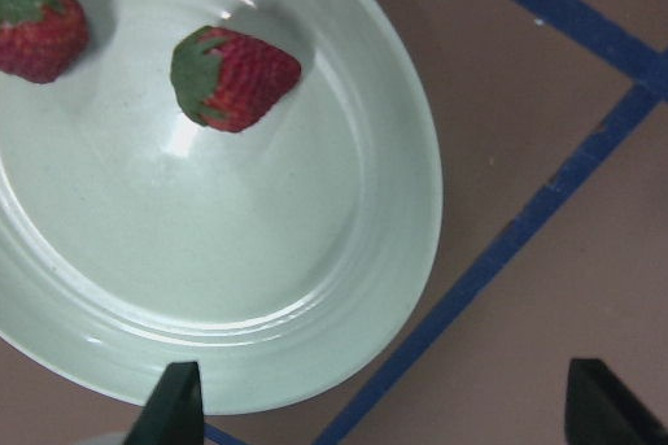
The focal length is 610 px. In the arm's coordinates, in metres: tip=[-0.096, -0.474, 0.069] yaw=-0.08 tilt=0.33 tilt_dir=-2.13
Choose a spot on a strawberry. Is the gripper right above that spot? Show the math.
Strawberry: at (33, 31)
Going straight down, the gripper lands at: (399, 269)
Offset right in the image: about -0.107 m
Offset up in the image: about 0.078 m
Image right, in the arm's axes = (cos(yaw), sin(yaw)) = (cos(-0.08), sin(-0.08)) = (0.997, -0.080)
Image up, in the arm's axes = (-sin(yaw), cos(yaw)) = (0.080, 0.997)
Move = offset right * image right + offset up * image up = -0.107 * (0.997, -0.080) + 0.078 * (0.080, 0.997) = (-0.100, 0.086) m
New position = tip + move = (-0.096, -0.474) + (-0.100, 0.086) = (-0.196, -0.388) m
Distance to move = sqrt((-0.100)^2 + 0.086^2) = 0.132 m
Lined up (within 0.02 m)? 0.132 >= 0.02, so no
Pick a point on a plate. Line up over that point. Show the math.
Plate: at (125, 239)
Going straight down, the gripper lands at: (399, 269)
Offset right in the image: about -0.107 m
Offset up in the image: about -0.006 m, ignoring height (the point only appears above the landing spot because of the viewpoint)
Image right, in the arm's axes = (cos(yaw), sin(yaw)) = (cos(-0.08), sin(-0.08)) = (0.997, -0.080)
Image up, in the arm's axes = (-sin(yaw), cos(yaw)) = (0.080, 0.997)
Move = offset right * image right + offset up * image up = -0.107 * (0.997, -0.080) + (-0.006) * (0.080, 0.997) = (-0.107, 0.003) m
New position = tip + move = (-0.096, -0.474) + (-0.107, 0.003) = (-0.203, -0.471) m
Distance to move = sqrt((-0.107)^2 + 0.003^2) = 0.107 m
Lined up before the move (within 0.02 m)? 0.107 >= 0.02, so no
